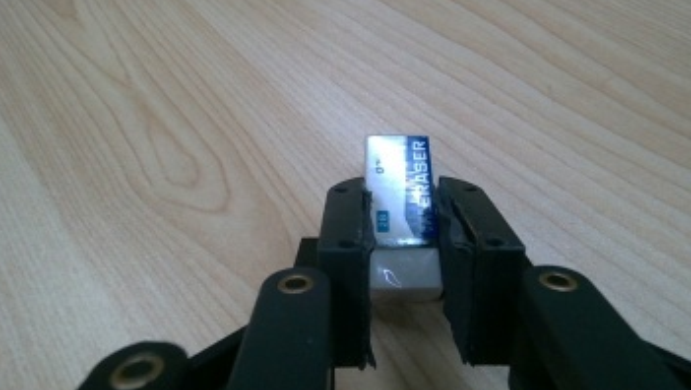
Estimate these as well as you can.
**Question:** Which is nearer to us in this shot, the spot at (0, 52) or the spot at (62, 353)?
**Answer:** spot at (62, 353)

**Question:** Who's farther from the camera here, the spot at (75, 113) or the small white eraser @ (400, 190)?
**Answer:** spot at (75, 113)

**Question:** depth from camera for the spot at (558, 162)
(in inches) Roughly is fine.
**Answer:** 5

